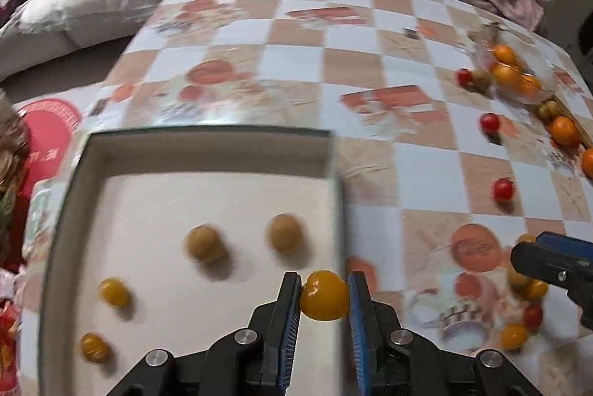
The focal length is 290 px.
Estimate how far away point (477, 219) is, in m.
0.227
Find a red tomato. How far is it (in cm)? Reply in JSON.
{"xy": [503, 189], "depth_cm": 22.4}
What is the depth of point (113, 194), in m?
0.199
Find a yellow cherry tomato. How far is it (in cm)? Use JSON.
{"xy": [326, 293], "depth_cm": 10.9}
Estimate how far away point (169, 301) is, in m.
0.171
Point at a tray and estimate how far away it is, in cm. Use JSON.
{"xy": [140, 187], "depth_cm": 20.5}
